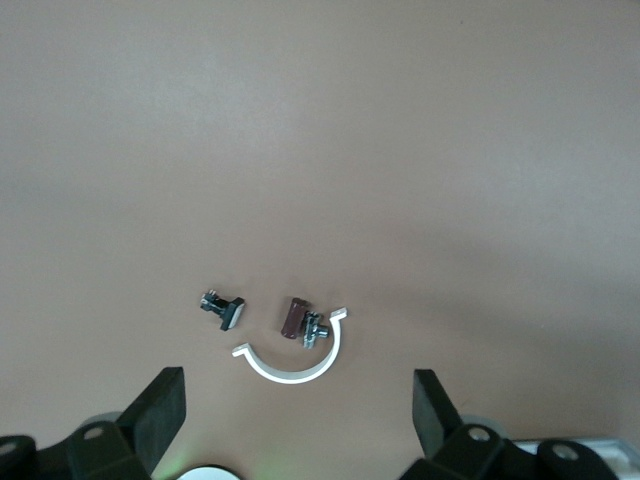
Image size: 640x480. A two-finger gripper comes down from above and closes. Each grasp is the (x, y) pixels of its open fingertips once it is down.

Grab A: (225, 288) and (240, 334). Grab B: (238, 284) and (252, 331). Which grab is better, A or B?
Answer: A

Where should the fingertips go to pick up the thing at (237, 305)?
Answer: [[197, 298], [248, 312]]

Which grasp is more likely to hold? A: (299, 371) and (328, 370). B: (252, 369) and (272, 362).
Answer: B

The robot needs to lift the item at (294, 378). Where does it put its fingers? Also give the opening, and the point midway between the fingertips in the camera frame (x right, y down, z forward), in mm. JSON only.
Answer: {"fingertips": [[307, 359], [320, 382]], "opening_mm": 49, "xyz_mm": [-16, 214, 655]}

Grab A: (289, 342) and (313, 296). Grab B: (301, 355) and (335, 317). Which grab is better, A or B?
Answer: A

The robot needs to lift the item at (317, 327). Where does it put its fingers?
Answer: [[289, 343], [319, 303]]

